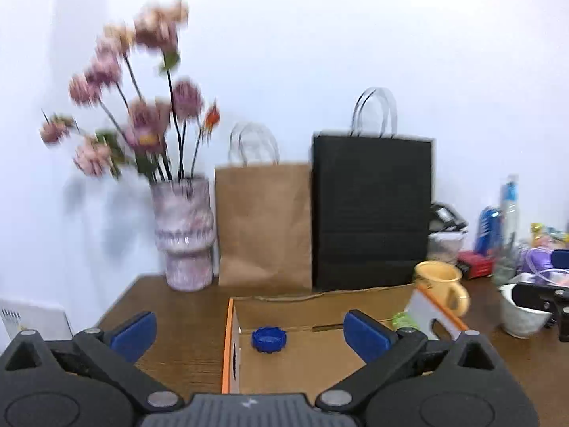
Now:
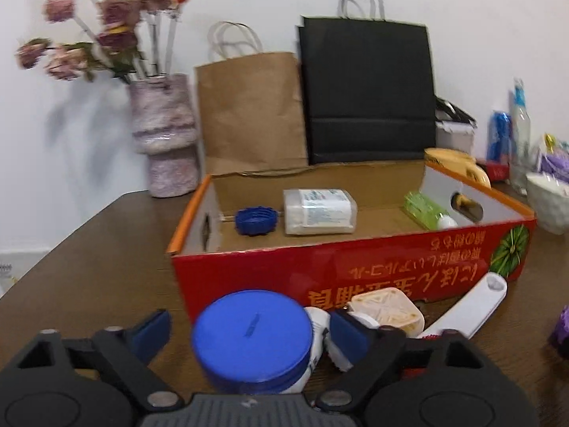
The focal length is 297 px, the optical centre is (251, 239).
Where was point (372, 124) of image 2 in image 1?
[372, 238]
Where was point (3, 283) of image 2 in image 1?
[10, 328]
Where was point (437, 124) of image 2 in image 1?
[430, 236]
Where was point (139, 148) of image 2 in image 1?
[161, 246]
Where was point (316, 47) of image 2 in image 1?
[329, 166]
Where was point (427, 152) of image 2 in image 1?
[416, 270]
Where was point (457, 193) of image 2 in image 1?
[435, 320]
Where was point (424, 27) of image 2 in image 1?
[430, 142]
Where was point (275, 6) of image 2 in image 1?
[293, 110]
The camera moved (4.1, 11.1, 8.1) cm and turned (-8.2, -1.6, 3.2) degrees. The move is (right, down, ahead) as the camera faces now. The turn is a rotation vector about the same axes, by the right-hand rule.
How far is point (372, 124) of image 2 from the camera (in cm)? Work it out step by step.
Same point in image 1: (372, 238)
Lens distortion: too large to triangulate
Depth by eye ≈ 47.4 cm
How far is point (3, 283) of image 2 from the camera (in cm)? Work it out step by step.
Same point in image 1: (10, 328)
Lens distortion: too large to triangulate
Depth by eye ≈ 87.2 cm
